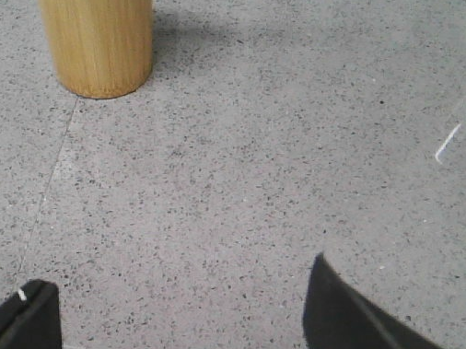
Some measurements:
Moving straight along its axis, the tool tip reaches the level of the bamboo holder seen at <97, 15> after 213 mm.
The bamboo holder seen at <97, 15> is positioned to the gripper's left.
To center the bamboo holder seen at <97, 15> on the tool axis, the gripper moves 52 mm left and 70 mm up.
